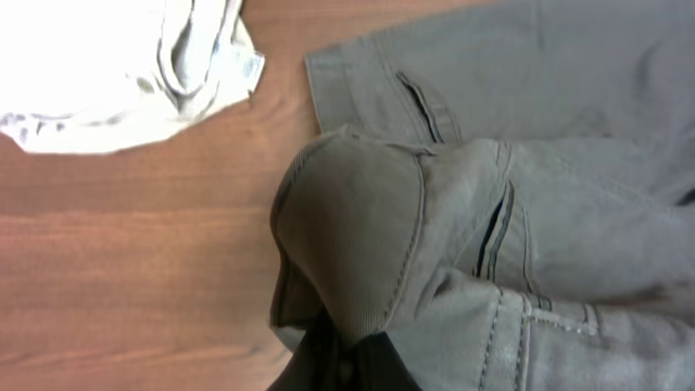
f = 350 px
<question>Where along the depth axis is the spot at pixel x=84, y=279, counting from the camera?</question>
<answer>408 millimetres, roughly.</answer>
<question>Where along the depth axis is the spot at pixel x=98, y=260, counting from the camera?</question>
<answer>406 millimetres, roughly.</answer>
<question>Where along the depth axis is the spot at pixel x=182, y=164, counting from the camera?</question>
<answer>400 millimetres, roughly.</answer>
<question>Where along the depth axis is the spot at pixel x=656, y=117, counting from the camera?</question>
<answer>382 millimetres, roughly.</answer>
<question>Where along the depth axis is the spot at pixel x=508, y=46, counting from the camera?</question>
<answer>389 millimetres, roughly.</answer>
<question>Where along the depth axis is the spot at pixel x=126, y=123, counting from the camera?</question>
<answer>376 millimetres, roughly.</answer>
